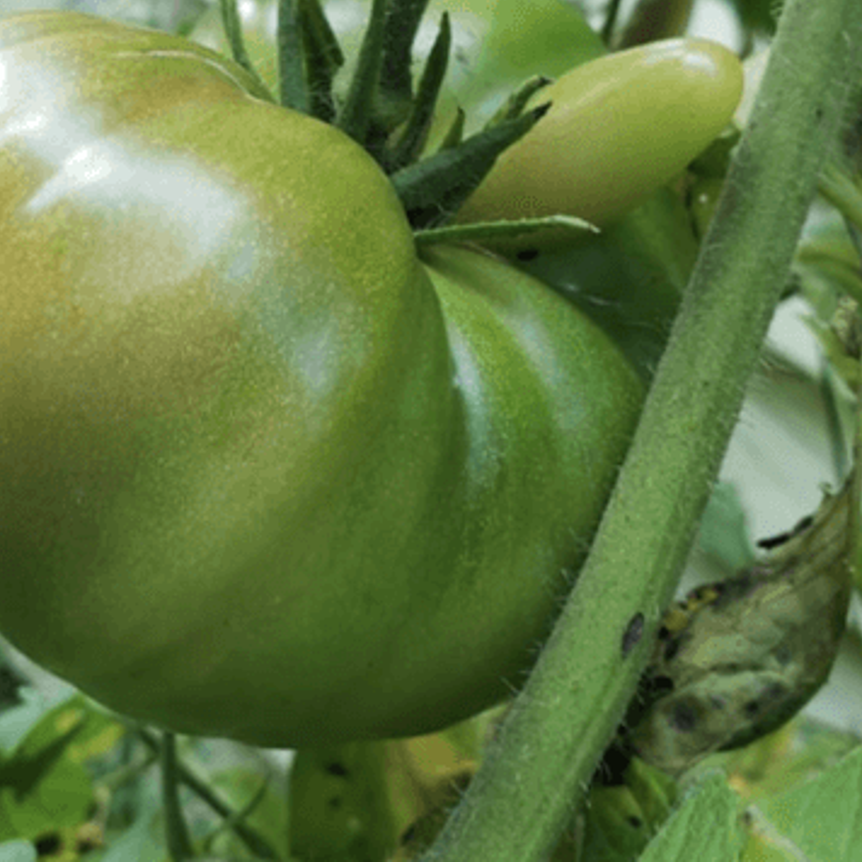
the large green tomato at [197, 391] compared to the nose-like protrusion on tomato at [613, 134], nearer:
the large green tomato
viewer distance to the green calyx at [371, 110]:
23.9 centimetres
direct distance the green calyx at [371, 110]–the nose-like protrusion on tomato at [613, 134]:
2.9 centimetres
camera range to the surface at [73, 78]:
22.6 centimetres
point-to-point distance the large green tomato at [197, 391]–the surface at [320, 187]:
2.8 centimetres
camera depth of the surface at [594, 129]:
24.0 centimetres
